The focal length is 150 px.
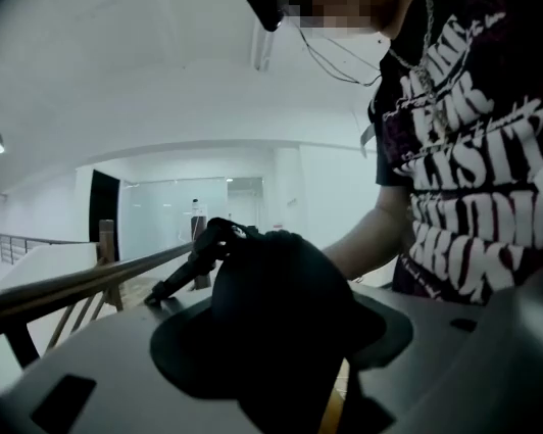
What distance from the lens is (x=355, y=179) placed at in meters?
1.93

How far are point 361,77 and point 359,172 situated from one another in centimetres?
163.1

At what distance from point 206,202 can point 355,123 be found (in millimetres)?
3366

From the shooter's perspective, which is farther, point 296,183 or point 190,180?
point 190,180

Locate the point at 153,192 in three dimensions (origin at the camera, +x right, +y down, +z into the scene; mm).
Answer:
(-2822, -544, 3175)

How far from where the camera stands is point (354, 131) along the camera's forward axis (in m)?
1.95

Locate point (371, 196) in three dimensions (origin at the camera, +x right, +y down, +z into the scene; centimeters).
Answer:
(144.0, -28.2, 196.8)

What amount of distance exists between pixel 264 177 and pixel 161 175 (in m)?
2.49

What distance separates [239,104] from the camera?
1.70 meters

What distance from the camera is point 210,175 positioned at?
11.071 feet

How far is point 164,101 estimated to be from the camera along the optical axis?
1532 millimetres

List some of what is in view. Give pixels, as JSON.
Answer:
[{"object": "case", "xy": [279, 304]}]

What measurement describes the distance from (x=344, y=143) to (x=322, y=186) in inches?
30.03

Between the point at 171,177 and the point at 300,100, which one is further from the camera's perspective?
the point at 171,177

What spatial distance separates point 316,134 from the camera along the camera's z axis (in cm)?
183.4

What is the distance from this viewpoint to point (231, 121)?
1.67 metres

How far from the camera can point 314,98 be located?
6.207 feet

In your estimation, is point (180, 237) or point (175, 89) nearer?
point (175, 89)
